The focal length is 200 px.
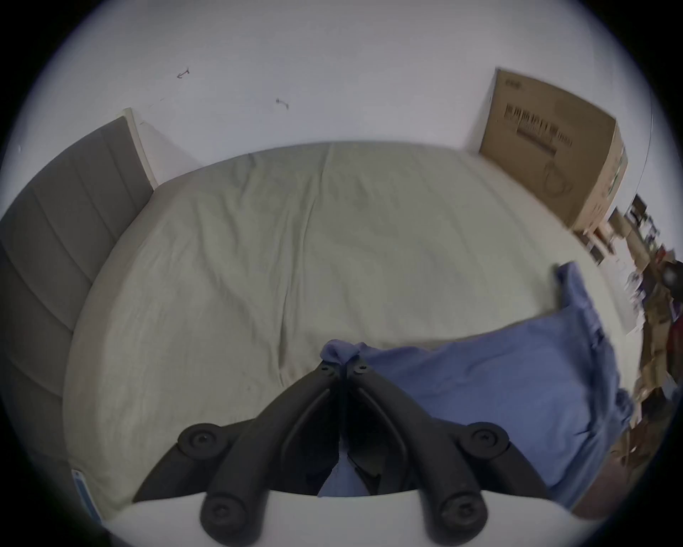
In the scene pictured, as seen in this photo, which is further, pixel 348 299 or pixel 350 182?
pixel 350 182

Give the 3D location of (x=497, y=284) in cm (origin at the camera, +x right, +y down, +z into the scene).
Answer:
(24.0, 1.5, 25.1)

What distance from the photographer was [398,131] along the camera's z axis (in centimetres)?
66.5

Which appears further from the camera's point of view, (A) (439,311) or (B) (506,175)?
(B) (506,175)

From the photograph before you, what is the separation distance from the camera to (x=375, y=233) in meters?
0.316

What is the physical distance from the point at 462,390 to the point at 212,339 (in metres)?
0.284

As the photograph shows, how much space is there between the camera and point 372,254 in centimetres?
28.7

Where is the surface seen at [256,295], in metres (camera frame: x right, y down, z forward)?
(-0.109, 0.026, 0.244)

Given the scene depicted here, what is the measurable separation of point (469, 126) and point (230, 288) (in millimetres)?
1102

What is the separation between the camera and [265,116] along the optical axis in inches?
20.86

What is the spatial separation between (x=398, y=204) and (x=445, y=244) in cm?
12.8

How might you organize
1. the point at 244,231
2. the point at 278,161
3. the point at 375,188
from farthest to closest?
the point at 278,161 > the point at 375,188 > the point at 244,231

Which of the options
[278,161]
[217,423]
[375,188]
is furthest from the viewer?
[278,161]

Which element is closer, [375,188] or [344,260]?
[344,260]

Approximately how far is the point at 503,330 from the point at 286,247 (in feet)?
1.086

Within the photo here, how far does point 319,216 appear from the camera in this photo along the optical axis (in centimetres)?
34.6

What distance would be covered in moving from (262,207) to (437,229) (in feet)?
1.103

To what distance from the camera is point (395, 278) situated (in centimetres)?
26.0

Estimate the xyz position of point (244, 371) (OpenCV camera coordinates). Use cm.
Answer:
(-10.3, 10.3, 18.3)

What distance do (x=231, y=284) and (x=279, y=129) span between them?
0.628m

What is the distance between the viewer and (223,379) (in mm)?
176

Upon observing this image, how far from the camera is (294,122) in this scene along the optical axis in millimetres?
574

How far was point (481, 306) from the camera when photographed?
0.750 ft
